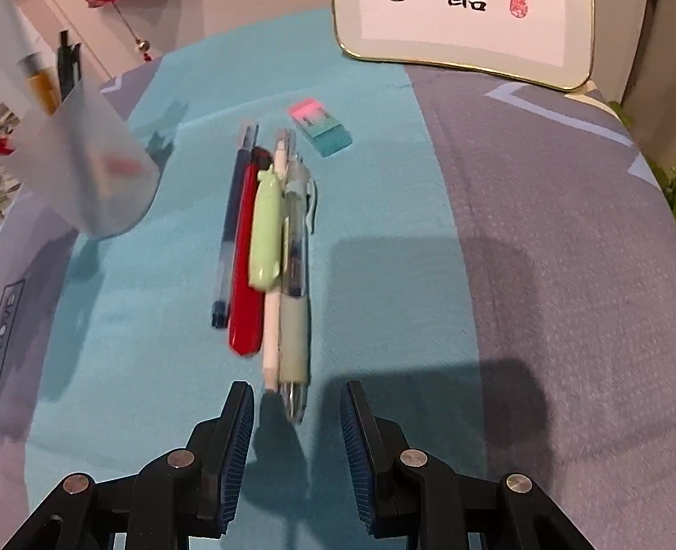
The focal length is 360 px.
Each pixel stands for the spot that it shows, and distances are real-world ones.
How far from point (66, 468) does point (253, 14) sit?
641 mm

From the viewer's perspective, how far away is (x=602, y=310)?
128 millimetres

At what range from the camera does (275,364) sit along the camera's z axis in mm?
138

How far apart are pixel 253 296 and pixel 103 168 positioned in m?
0.123

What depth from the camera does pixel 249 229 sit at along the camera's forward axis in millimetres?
168

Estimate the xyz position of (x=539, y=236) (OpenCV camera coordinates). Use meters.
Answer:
(0.096, -0.020, 0.150)

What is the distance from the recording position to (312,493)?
11.7 centimetres

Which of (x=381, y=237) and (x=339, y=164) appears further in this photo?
(x=339, y=164)

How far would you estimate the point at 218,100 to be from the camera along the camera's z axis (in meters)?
0.248

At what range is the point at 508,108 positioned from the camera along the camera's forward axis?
0.190 meters

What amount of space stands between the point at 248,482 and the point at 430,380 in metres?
0.083

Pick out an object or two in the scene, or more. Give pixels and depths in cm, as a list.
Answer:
- pink-and-teal eraser (320, 126): 19.3 cm
- turquoise cloth (140, 343): 16.0 cm

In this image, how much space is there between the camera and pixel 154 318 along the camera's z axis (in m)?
0.166

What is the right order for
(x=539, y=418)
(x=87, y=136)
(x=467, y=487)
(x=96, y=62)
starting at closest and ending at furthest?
(x=467, y=487)
(x=539, y=418)
(x=87, y=136)
(x=96, y=62)

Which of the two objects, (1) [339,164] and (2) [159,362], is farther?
(1) [339,164]

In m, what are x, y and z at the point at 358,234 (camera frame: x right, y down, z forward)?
(0.010, -0.019, 0.166)

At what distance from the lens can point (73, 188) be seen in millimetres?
160

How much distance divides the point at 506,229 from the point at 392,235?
5.5 centimetres
